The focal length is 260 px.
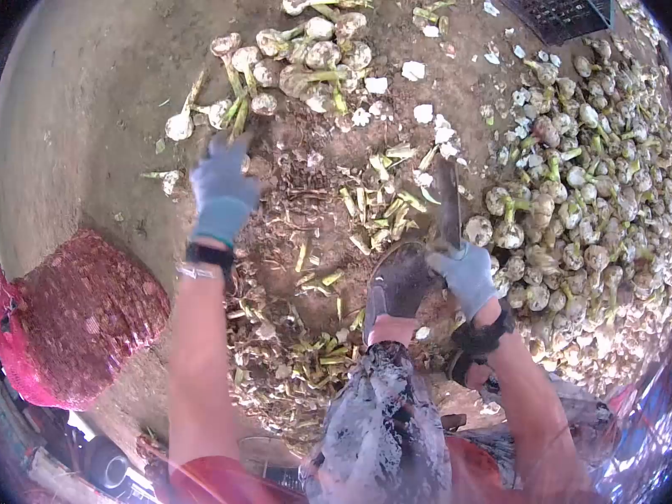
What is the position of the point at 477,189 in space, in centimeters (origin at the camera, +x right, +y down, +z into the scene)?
(27.4, -12.3, 44.1)

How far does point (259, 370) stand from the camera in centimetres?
53.7

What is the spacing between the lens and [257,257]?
0.496 meters

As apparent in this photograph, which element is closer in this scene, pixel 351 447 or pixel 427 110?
pixel 351 447

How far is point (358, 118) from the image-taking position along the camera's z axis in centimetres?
39.6

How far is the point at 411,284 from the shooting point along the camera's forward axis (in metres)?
0.463

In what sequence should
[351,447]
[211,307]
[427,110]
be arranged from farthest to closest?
[427,110]
[211,307]
[351,447]

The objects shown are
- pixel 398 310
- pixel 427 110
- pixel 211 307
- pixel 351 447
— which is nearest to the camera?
pixel 351 447

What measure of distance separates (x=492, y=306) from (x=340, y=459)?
0.823ft

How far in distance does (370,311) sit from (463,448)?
1.047 feet

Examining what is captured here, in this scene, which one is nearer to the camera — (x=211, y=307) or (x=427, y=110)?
(x=211, y=307)

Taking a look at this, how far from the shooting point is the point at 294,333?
53.0 centimetres

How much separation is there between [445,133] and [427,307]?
359 millimetres

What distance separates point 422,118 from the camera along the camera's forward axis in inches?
15.40

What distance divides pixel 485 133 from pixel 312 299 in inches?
19.00

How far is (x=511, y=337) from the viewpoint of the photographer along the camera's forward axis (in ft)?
0.837

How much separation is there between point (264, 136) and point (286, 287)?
0.972ft

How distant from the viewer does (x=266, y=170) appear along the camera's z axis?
438 mm

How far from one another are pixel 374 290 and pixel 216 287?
283 millimetres

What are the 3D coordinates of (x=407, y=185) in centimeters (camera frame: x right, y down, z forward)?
(12.8, -12.0, 44.8)

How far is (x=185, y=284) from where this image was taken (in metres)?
0.265

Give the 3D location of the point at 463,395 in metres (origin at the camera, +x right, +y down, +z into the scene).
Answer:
(0.388, 0.435, 0.636)
